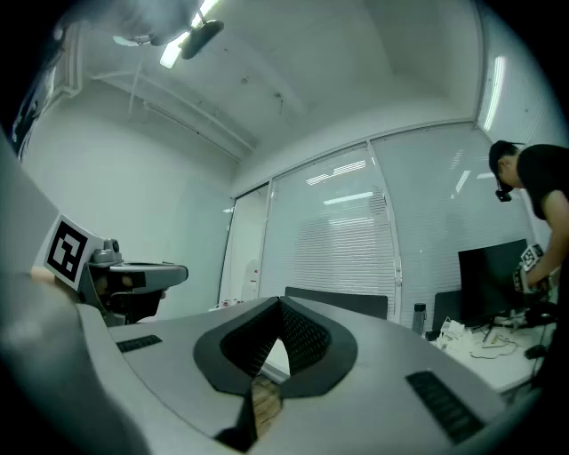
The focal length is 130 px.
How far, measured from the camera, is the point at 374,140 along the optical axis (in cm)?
104.1

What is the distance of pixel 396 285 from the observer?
0.67 metres

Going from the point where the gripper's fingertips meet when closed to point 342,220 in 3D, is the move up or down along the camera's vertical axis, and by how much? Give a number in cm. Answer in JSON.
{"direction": "up", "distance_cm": 14.1}

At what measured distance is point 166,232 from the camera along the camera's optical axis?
152.4 cm

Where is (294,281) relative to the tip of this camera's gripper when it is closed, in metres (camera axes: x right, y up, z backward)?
(0.108, -0.395, -1.060)

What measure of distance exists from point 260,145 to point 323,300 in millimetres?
2867

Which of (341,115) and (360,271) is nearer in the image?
(360,271)

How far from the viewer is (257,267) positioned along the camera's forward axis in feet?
5.00

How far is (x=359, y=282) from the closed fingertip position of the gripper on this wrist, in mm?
958

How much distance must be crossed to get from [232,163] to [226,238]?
155.4 cm

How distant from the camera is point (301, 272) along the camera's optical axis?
1.15 metres

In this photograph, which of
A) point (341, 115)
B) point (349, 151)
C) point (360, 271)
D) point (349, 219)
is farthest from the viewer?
point (341, 115)

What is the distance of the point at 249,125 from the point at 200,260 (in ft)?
8.15

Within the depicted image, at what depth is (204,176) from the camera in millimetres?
2041

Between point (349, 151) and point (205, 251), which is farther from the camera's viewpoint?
point (205, 251)

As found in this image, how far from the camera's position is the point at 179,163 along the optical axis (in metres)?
1.71

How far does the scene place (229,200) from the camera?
2.38 m

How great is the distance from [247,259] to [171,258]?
1090mm

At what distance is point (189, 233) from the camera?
1773mm

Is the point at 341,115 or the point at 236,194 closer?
the point at 341,115

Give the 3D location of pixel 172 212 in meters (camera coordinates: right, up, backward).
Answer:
(-1.596, 0.267, -1.604)

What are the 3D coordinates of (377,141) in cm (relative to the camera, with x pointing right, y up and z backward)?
(92.0, 88.0, -101.9)

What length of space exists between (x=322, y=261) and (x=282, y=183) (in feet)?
3.76

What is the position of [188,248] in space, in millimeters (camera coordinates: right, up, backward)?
(-1383, -248, -1734)

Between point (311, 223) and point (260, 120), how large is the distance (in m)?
2.13

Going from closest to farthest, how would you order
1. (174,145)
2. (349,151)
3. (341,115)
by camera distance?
(349,151) < (341,115) < (174,145)

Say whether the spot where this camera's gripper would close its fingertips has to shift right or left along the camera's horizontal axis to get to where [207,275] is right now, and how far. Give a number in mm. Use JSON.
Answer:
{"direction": "left", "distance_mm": 1167}
